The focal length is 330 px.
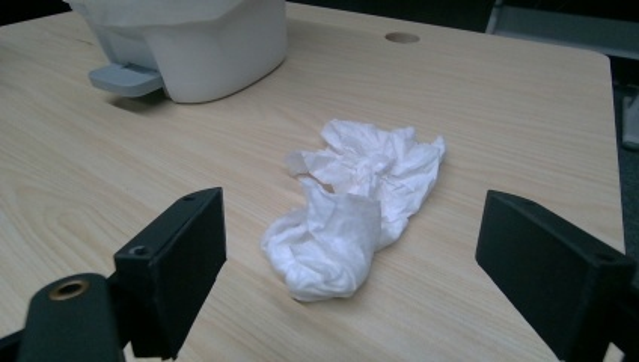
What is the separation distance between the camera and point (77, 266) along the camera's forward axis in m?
0.18

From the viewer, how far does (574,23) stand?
166.1cm

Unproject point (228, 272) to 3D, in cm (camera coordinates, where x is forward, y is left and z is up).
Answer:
(17.8, 4.9, -5.0)

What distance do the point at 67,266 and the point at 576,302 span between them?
0.23 metres

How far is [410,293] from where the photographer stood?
0.17 metres

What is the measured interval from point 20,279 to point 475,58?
475mm

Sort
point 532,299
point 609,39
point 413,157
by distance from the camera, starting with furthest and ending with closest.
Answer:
point 609,39 > point 413,157 > point 532,299

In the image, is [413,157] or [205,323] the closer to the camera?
[205,323]

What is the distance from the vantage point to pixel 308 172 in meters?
0.24

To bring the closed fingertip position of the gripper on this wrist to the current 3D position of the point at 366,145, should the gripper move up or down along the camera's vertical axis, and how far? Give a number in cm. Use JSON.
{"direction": "up", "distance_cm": 3.4}

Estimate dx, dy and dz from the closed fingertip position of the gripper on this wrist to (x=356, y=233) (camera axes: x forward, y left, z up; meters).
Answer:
(0.054, -0.010, -0.020)

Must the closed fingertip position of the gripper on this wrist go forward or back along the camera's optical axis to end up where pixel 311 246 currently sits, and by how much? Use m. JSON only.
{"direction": "forward", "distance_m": 0.052}

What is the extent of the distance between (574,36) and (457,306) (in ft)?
6.67

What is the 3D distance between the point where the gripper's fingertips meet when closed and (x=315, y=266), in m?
0.06

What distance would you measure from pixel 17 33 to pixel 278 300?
0.61m

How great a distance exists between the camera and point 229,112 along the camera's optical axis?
30.9 centimetres

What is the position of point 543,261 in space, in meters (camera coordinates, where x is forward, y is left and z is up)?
(0.075, -0.052, -0.019)

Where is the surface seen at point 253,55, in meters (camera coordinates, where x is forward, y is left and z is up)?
(0.333, 0.066, 0.128)

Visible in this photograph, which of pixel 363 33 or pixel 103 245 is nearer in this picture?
pixel 103 245

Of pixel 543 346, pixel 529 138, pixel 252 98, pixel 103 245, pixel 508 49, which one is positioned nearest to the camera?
pixel 543 346

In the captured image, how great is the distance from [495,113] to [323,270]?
0.807ft

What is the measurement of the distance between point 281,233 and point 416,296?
7.7 cm

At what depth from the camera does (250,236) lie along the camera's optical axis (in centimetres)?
19.7

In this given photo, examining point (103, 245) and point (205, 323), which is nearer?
point (205, 323)

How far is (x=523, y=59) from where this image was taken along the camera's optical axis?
40.7cm

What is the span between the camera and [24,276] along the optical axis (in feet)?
0.58

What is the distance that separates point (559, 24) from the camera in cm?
167.2
